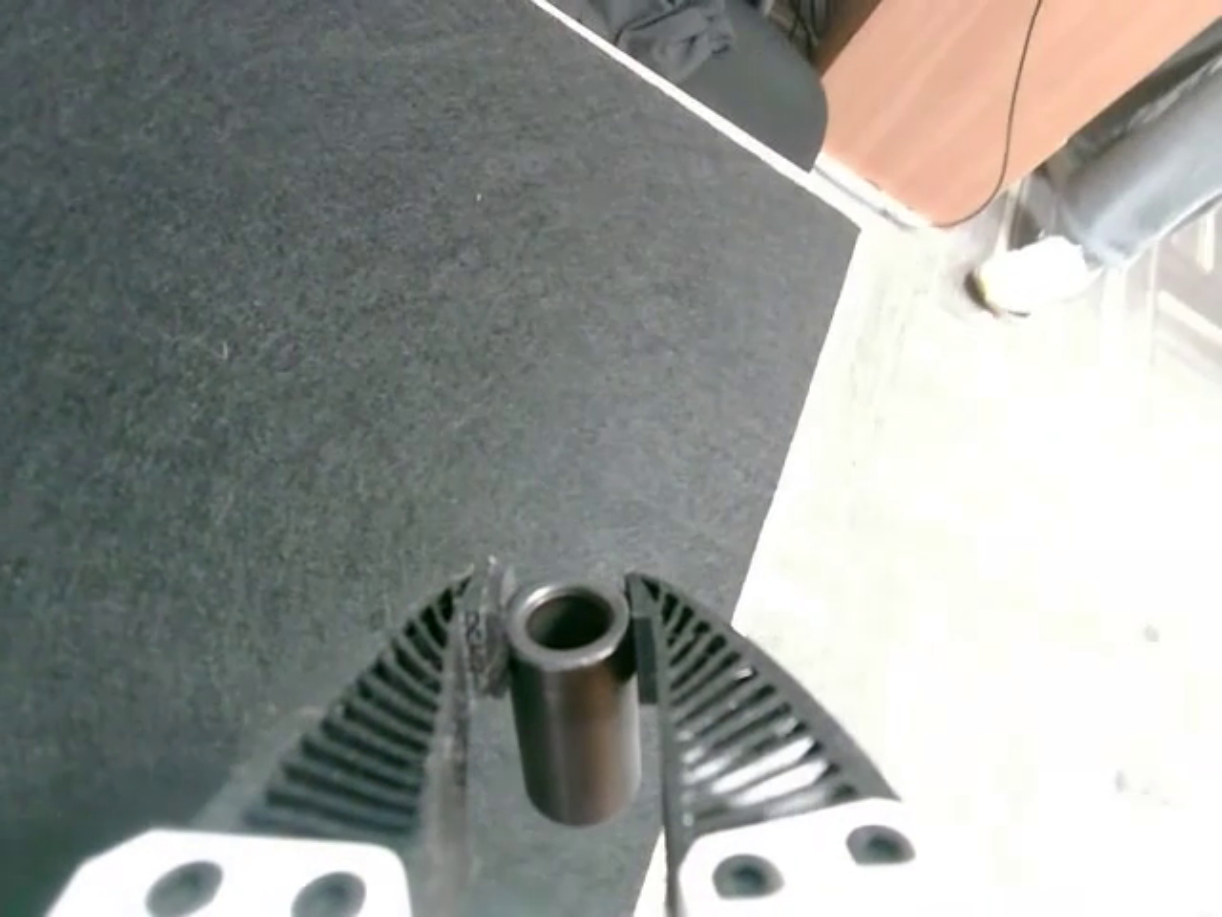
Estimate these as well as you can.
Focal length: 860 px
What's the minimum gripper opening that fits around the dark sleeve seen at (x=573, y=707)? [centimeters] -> 1.8cm
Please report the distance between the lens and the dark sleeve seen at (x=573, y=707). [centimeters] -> 12.0cm
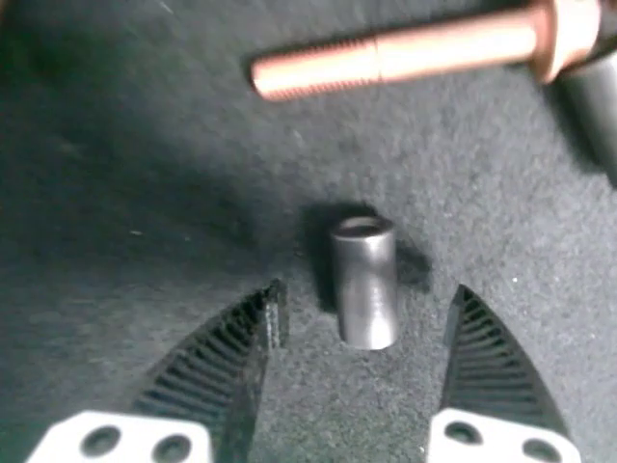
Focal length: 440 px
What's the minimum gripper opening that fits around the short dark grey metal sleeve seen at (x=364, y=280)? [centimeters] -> 1.8cm
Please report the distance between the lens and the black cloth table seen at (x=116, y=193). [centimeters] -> 13.7cm
